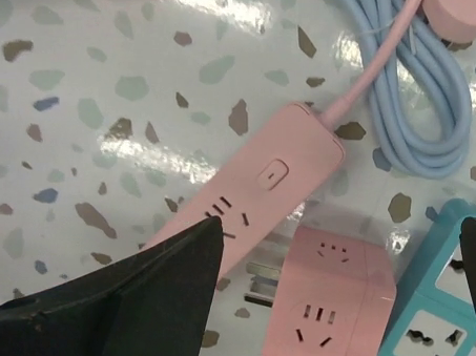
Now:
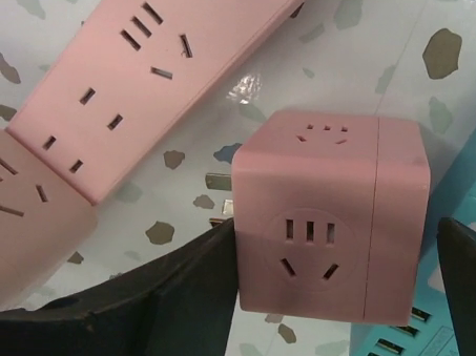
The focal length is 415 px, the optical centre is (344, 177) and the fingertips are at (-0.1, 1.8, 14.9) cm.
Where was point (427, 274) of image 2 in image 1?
[391, 347]
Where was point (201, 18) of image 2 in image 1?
[255, 204]
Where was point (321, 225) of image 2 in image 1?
[327, 311]
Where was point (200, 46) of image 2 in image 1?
[253, 219]
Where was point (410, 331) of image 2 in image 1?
out of view
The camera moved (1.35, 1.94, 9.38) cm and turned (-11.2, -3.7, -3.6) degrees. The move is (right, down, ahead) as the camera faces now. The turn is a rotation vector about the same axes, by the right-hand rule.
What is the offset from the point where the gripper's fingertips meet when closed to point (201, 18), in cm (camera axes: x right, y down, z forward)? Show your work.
Same point in image 1: (255, 204)
Lens distortion: small
Without the rotation = (255, 204) rotated by (11.2, 3.7, 3.6) degrees = (283, 118)
Disparity in y = 118 − 18 = 100 px
Pixels from centre = 118 − 177 = -59 px
Depth = (focal length × move down − pixels from centre × move ahead) ÷ disparity = (415 × 1.94 − (-59) × 9.38) ÷ 100 = (805.1 − (-553.42)) ÷ 100 = 1358.52 ÷ 100 = 13.6 cm
Right of the camera = (x − centre x) × depth ÷ focal length = (201 − 344) × 13.6 ÷ 415 = -4.7 cm
Down from the camera = (y − centre y) × depth ÷ focal length = (18 − 177) × 13.6 ÷ 415 = -5.2 cm
From the fingertips = (right, down, depth) − fingertips = (-4.7, -5.2, 13.6) − (-0.1, 1.8, 14.9) = (-4.6, -7.0, -1.3) cm
Between the fingers? no
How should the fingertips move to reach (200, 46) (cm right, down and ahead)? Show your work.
Same point in image 1: (253, 219)
Lens distortion: small
Without the rotation = (253, 219) rotated by (11.2, 3.7, 3.6) degrees = (281, 133)
Disparity in y = 133 − 46 = 87 px
Pixels from centre = 133 − 177 = -44 px
Depth = (focal length × move down − pixels from centre × move ahead) ÷ disparity = (415 × 1.94 − (-44) × 9.38) ÷ 87 = (805.1 − (-412.72)) ÷ 87 = 1217.82 ÷ 87 = 14.0 cm
Right of the camera = (x − centre x) × depth ÷ focal length = (200 − 344) × 14.0 ÷ 415 = -4.9 cm
Down from the camera = (y − centre y) × depth ÷ focal length = (46 − 177) × 14.0 ÷ 415 = -4.4 cm
From the fingertips = (right, down, depth) − fingertips = (-4.9, -4.4, 14.0) − (-0.1, 1.8, 14.9) = (-4.8, -6.2, -0.9) cm
Between the fingers? no
